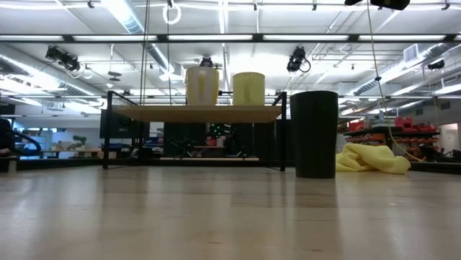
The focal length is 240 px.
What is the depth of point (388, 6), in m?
0.38
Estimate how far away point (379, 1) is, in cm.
38.6
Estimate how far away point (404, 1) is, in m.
0.35
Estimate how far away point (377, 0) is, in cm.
38.8
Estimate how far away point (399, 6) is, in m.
0.36
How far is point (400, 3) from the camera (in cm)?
36.6
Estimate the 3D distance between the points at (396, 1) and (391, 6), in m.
0.009
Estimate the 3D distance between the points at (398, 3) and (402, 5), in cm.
1.4
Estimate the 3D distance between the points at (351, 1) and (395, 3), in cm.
11.3
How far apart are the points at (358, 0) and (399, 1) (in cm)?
10.8
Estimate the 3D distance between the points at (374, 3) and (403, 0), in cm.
5.0
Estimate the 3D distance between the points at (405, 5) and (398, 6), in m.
0.01
